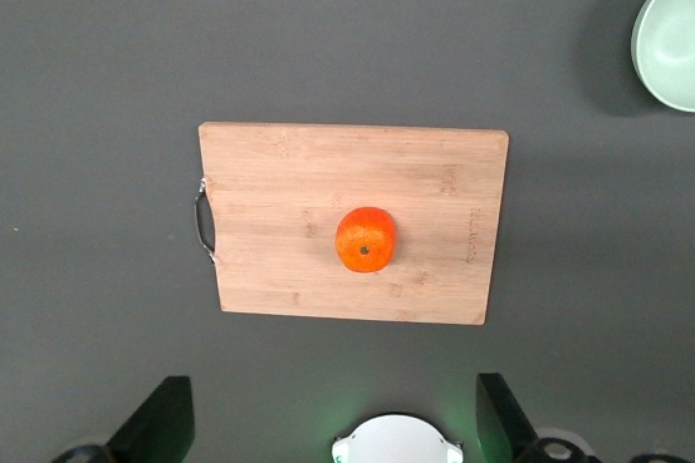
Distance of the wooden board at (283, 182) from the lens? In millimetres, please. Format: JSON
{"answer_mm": 544}
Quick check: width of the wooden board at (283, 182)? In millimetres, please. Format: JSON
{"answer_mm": 324}
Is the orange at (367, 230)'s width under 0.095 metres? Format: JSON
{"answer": true}
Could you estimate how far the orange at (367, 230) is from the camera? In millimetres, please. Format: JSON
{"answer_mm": 506}
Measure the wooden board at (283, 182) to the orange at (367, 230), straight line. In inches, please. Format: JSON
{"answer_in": 4.5}
